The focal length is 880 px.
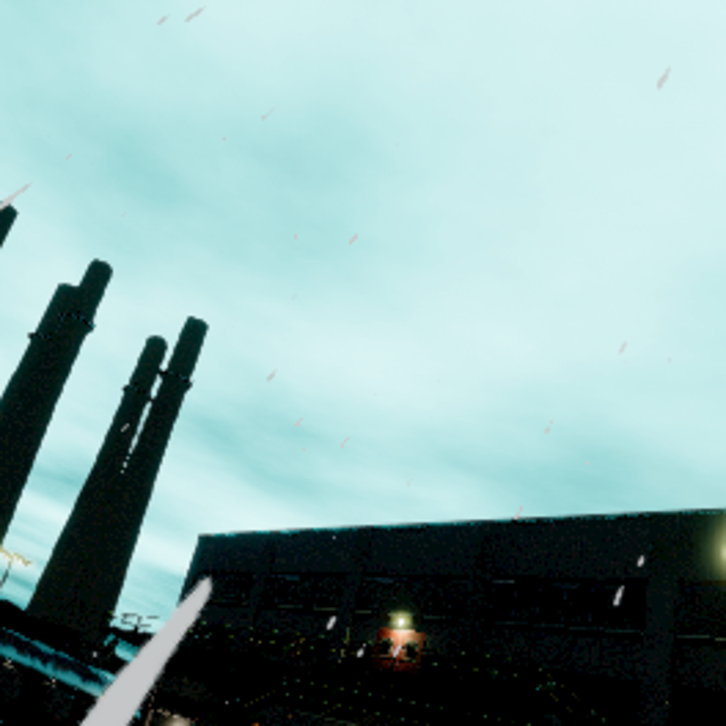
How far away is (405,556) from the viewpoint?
43.8 m

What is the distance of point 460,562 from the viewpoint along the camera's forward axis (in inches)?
1619

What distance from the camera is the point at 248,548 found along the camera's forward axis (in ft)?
177

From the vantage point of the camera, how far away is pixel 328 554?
48.1m

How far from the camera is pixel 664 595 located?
110 ft

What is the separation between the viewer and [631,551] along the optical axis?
116ft

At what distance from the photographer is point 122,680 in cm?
41
